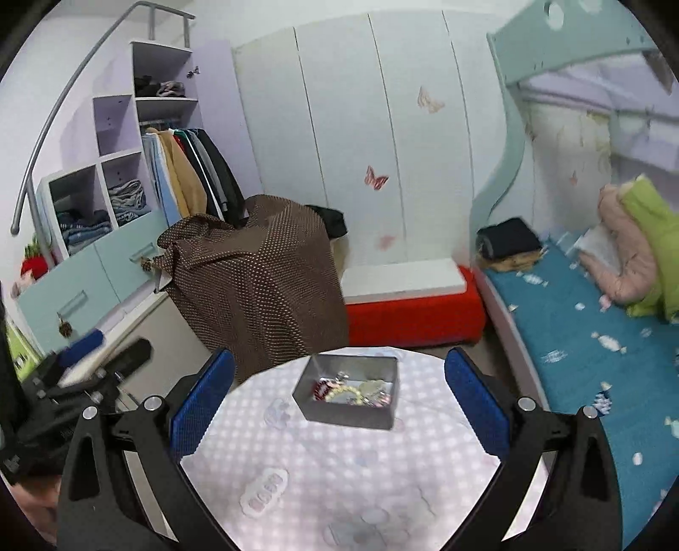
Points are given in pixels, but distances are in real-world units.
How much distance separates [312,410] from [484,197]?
1311 mm

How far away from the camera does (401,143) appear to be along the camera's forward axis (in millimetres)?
1162

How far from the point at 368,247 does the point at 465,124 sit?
2.861 feet

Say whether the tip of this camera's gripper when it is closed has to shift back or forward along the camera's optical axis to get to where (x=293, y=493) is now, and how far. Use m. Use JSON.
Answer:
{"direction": "forward", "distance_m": 0.130}

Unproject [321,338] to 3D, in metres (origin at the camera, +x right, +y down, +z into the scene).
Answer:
(-0.067, 0.235, 0.969)

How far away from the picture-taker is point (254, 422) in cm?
38.1

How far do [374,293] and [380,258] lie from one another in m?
0.31

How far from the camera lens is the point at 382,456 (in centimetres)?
29.5

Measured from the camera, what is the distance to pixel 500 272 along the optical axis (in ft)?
3.53

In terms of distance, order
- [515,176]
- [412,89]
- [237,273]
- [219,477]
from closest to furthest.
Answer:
[219,477], [237,273], [412,89], [515,176]

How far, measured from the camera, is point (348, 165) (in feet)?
4.14

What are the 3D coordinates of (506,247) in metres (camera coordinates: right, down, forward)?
(0.783, -0.134, 1.042)

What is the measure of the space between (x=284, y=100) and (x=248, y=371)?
132.2cm

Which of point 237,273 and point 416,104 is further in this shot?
point 416,104

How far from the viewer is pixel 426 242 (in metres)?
1.39

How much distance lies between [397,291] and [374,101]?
948mm

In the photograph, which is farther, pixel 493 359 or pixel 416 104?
pixel 493 359

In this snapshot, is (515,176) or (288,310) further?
(515,176)

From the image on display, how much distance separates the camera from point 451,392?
1.181 ft

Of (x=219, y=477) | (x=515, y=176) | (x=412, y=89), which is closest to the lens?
(x=219, y=477)

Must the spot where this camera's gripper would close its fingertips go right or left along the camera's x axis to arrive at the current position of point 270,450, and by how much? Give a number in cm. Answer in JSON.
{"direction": "left", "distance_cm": 10.8}

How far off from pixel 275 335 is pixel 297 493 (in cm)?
57.3

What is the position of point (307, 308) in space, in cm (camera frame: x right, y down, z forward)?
(-11.1, 11.4, 91.6)

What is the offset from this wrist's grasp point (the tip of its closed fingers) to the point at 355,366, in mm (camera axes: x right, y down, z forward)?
(25, 109, 276)

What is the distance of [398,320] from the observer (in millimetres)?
1235

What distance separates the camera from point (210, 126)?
1146 mm

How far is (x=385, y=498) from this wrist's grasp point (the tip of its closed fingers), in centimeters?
27.0
